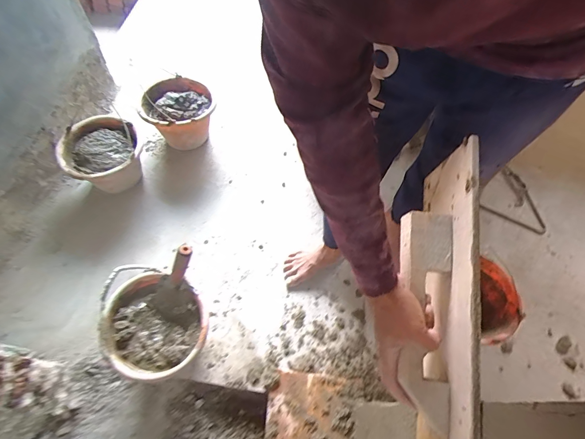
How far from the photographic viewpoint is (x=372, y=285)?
0.398 m

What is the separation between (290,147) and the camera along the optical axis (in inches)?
50.13

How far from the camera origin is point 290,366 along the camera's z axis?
0.914 metres

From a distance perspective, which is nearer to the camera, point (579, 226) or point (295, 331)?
point (295, 331)

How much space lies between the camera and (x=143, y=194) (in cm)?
111.4

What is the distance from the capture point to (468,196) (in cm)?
40.6

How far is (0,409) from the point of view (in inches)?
23.54

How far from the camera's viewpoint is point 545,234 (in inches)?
44.89

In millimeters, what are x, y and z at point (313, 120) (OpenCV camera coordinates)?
(21, -100, 345)

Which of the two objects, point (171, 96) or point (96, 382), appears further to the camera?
point (171, 96)

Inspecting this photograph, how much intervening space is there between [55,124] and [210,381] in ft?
2.875

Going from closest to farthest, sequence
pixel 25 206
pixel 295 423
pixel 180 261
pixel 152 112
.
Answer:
pixel 180 261 → pixel 295 423 → pixel 25 206 → pixel 152 112

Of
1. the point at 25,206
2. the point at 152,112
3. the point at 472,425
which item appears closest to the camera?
the point at 472,425

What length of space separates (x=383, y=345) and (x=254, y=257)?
0.694m

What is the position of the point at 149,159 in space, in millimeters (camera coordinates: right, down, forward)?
(-493, -208, 1173)

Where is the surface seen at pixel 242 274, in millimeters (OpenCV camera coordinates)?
(-152, 169, 1035)

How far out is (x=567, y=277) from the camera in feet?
3.536

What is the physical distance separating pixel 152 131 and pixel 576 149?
1695 millimetres

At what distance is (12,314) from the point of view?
892 mm

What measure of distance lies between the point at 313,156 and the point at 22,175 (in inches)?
36.59

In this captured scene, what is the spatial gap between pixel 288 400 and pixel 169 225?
0.609 meters

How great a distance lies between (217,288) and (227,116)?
2.380ft
